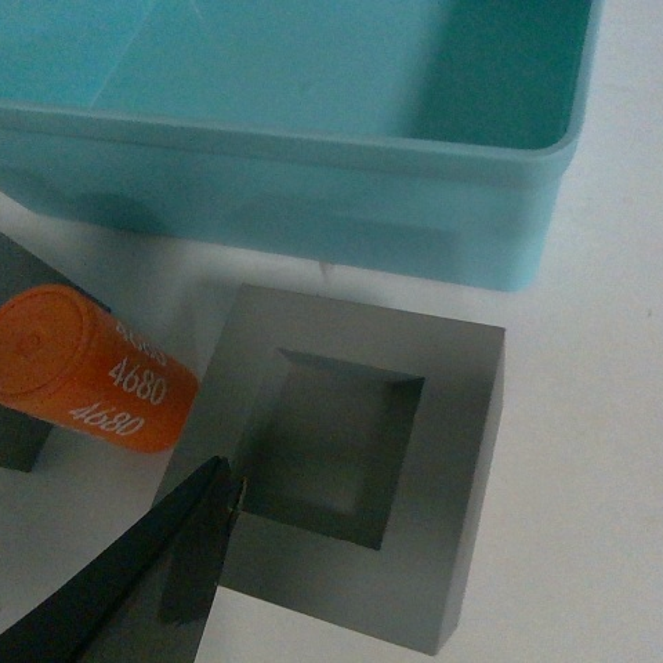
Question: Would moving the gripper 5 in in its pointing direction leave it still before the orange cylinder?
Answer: no

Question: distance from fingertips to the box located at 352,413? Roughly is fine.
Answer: 3 in

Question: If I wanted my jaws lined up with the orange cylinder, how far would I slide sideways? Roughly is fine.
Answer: left: 5 in

